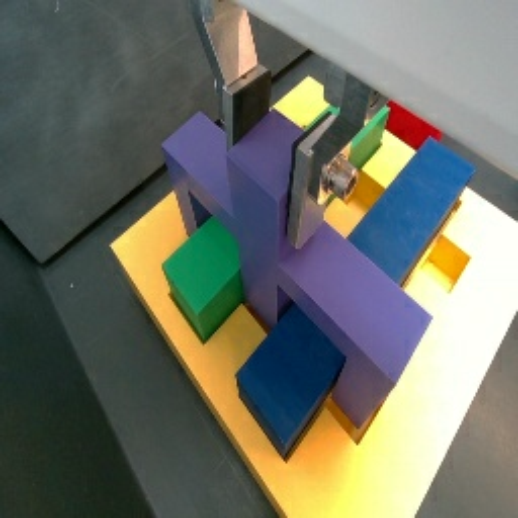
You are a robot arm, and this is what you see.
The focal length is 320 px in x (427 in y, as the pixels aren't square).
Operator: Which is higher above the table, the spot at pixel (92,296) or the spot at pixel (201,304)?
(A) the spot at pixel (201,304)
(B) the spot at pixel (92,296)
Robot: (A) the spot at pixel (201,304)
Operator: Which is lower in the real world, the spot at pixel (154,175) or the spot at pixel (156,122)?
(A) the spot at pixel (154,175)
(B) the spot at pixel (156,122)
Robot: (A) the spot at pixel (154,175)
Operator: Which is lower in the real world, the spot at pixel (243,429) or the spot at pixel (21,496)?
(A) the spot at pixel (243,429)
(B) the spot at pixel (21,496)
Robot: (A) the spot at pixel (243,429)
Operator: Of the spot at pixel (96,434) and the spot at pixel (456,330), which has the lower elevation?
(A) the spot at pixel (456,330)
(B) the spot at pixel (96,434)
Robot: (B) the spot at pixel (96,434)
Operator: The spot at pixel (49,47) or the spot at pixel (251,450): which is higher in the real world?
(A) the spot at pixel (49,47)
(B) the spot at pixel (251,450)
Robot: (A) the spot at pixel (49,47)
